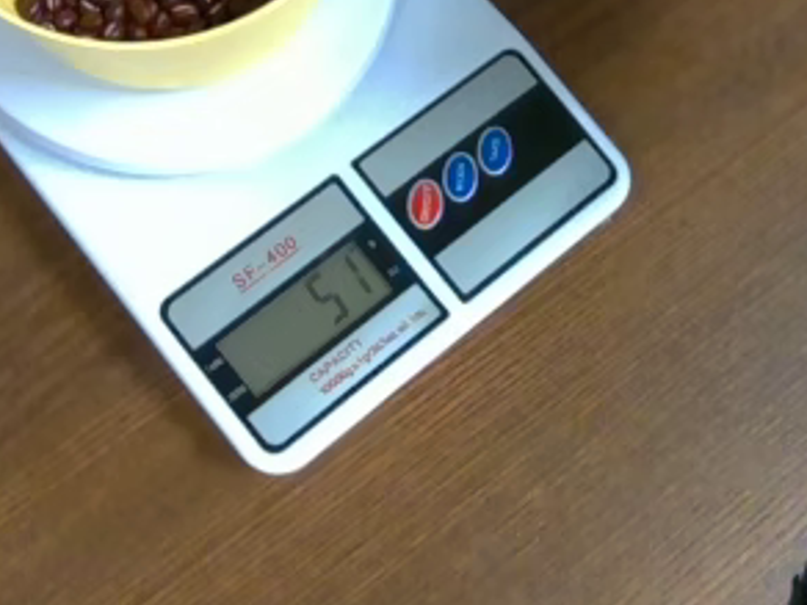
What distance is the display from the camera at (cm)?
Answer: 27.2cm
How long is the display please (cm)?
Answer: 5.1cm
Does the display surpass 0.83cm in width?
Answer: yes
